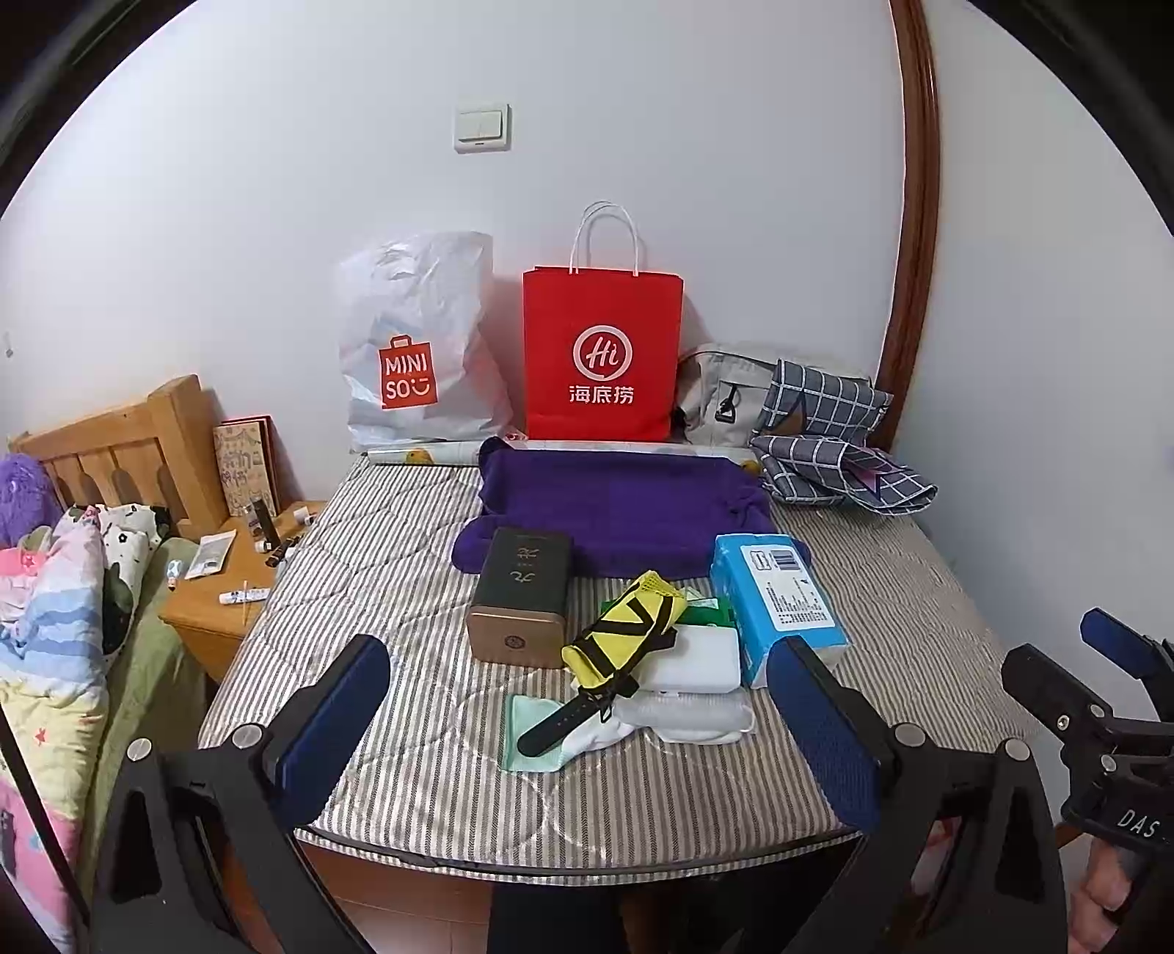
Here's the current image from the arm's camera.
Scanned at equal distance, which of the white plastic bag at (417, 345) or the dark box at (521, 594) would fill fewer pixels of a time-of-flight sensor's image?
the dark box
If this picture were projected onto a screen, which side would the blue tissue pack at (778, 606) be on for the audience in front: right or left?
right
